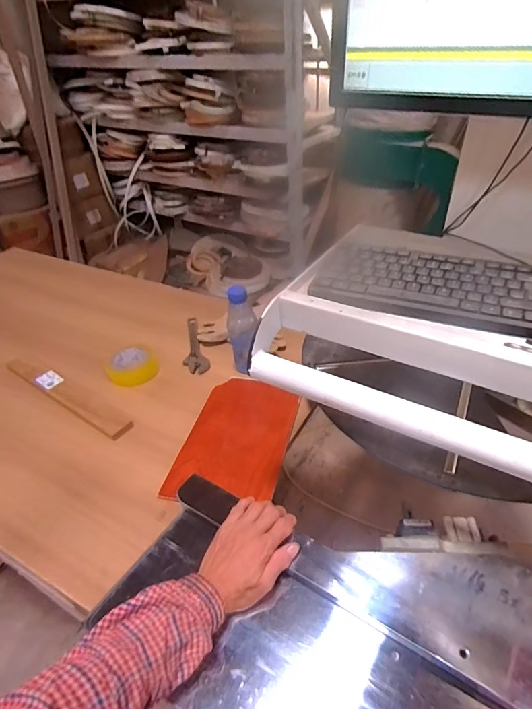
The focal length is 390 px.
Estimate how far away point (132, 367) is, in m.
0.93
